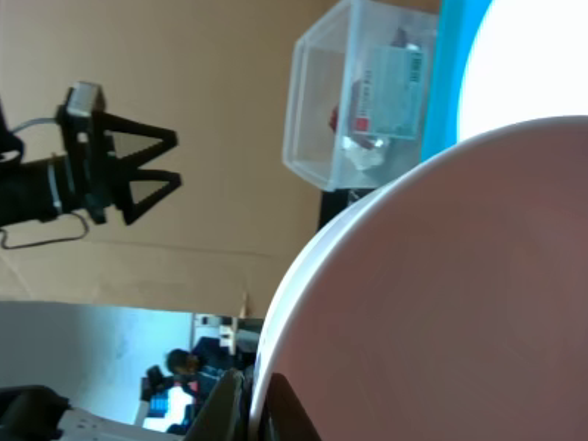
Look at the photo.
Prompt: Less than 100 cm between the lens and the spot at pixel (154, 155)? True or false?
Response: True

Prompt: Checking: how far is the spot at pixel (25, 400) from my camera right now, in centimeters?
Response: Approximately 48.4 cm.

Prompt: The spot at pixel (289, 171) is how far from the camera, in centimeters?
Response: I'd estimate 108.0 cm.

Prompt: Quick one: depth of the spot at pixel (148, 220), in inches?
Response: Close to 40.6 in.

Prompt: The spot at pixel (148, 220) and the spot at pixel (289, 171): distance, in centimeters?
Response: About 33.3 cm, straight-line.

